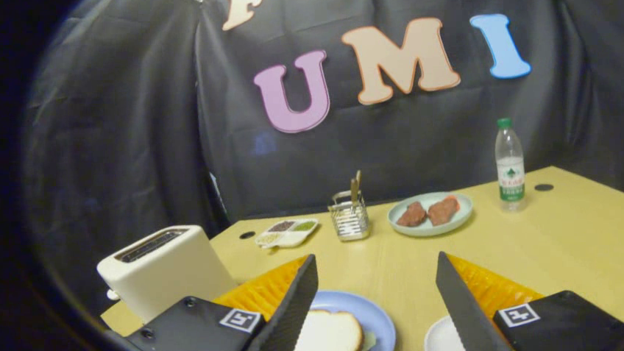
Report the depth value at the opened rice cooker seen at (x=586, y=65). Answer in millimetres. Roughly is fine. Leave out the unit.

Not in this picture

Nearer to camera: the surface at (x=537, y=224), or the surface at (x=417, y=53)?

surface at (x=537, y=224)

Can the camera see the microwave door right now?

Nope

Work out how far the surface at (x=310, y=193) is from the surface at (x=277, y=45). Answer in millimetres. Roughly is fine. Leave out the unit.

711

